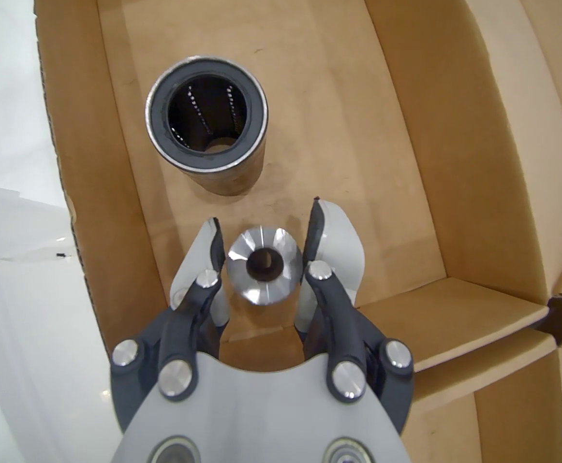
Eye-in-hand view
<question>Depth estimate for pixel [86, 434], please. No need to be exact.</question>
<answer>162 millimeters</answer>
<question>So how far away from us is pixel [432, 32] in this picture? No need to be exact.</question>
<answer>122 millimeters</answer>
<question>Range to the linear bearing at [208, 122]? No need to be exact.</question>
<answer>129 millimeters</answer>
<question>Estimate the distance from the camera to pixel [415, 36]. No need to be exact.</question>
<answer>132 millimeters</answer>
<question>Work out how far pixel [475, 157] is from the camera's viewpoint. No need to be exact.</question>
<answer>126 millimeters</answer>
